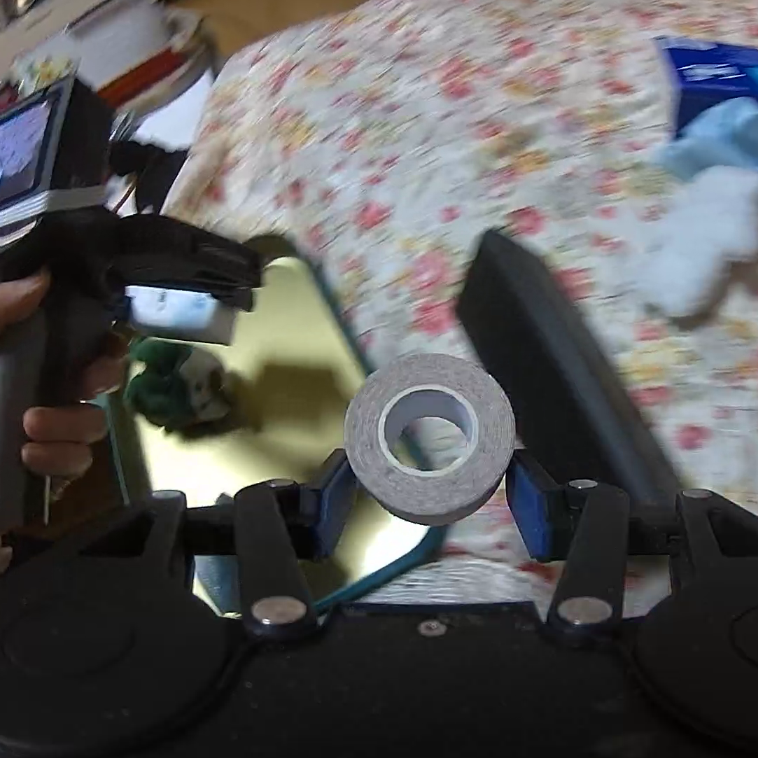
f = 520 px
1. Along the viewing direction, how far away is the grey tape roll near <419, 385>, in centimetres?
Approx. 12.9 cm
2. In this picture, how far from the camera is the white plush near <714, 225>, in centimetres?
Approx. 25.3 cm
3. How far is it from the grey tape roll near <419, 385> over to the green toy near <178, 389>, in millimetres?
Approx. 265 mm
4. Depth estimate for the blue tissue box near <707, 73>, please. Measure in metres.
Approx. 0.305 m
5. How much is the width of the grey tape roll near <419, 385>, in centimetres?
Approx. 4.2 cm
